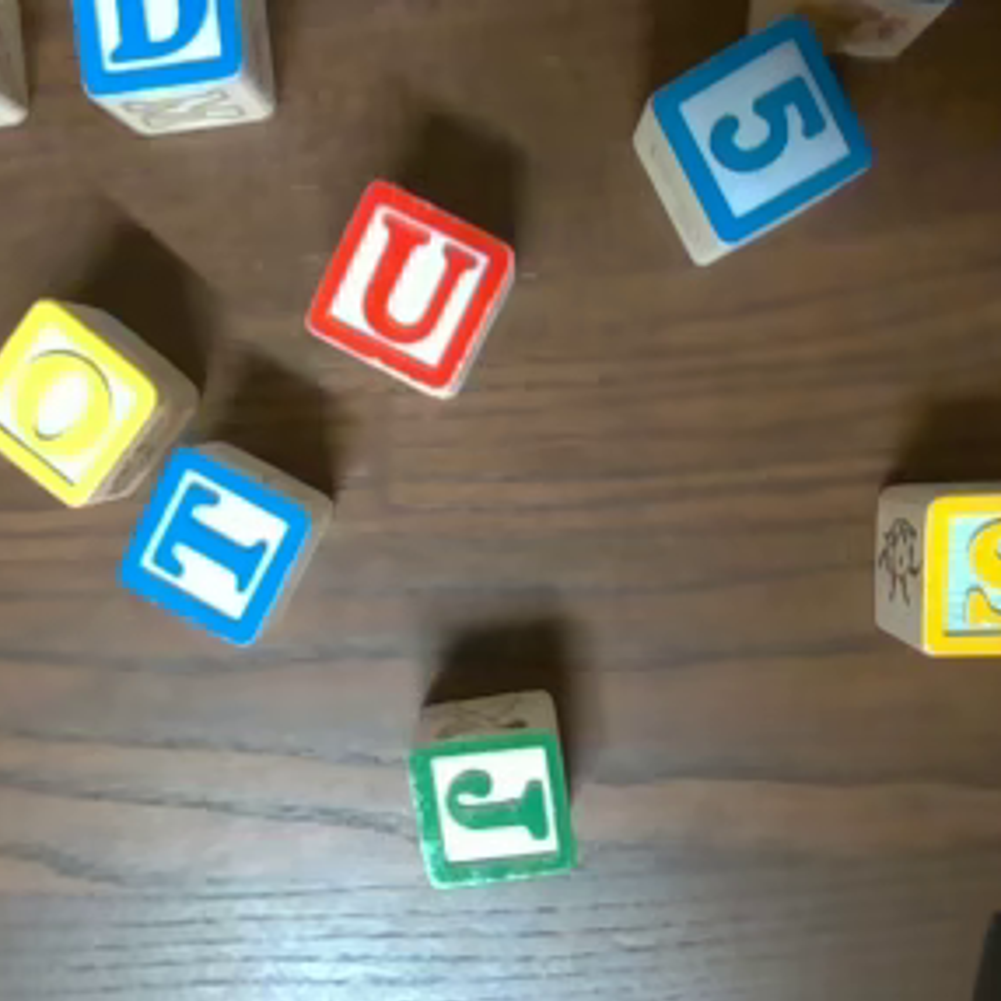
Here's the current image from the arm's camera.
If each object's y is its pixel distance from the top edge of the image, which is nearer zero, the red-faced cube at [418, 278] or the green-faced cube at [488, 782]?
the red-faced cube
When a scanner sweeps this picture from top to bottom, does it reach the red-faced cube at [418, 278] later than the green-faced cube at [488, 782]?
no
